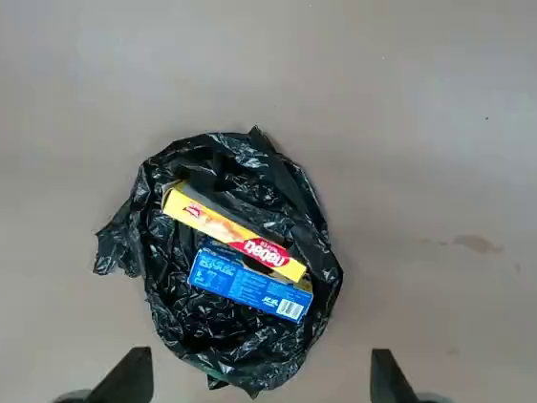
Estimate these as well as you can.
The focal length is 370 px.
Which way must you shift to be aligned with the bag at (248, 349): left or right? left
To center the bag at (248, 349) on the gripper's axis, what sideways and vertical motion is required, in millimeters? left: 52 millimeters, then down: 178 millimeters
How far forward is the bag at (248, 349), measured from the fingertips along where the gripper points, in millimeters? 395 millimeters
